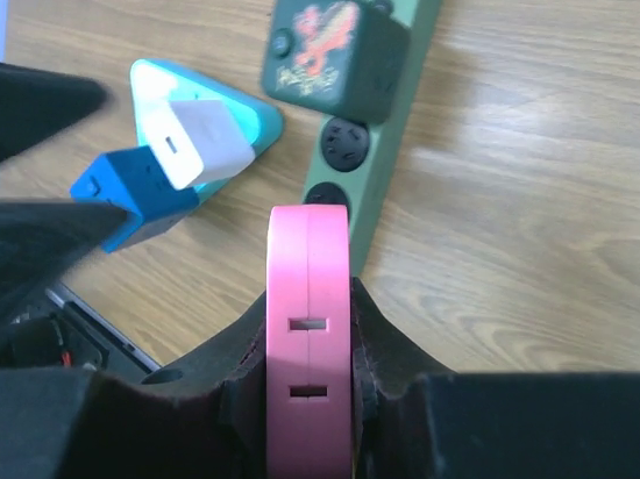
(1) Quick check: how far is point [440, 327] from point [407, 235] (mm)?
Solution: 62 mm
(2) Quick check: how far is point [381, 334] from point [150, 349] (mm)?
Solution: 446 mm
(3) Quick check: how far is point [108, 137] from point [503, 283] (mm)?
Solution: 434 mm
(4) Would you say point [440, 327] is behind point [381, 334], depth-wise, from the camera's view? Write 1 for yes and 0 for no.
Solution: 1
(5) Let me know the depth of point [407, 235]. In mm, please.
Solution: 300 mm
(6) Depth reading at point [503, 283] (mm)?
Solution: 266 mm
